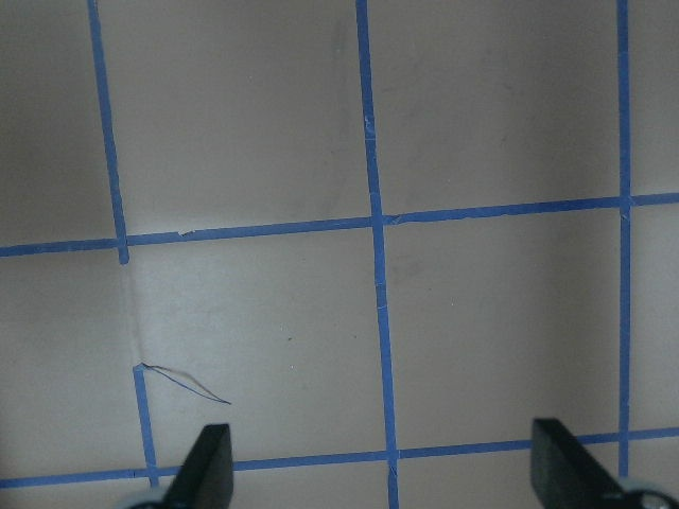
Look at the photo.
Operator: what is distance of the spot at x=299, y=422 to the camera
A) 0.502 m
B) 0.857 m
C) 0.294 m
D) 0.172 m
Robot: A
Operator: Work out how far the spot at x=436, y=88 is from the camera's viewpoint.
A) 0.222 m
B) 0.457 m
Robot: B
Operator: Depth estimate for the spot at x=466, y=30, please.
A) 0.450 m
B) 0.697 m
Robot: A
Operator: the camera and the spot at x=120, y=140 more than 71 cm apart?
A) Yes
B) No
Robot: B
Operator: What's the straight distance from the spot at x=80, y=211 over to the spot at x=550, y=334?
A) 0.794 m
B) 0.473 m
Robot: B
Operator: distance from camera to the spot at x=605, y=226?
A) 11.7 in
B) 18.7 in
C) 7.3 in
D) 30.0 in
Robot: B
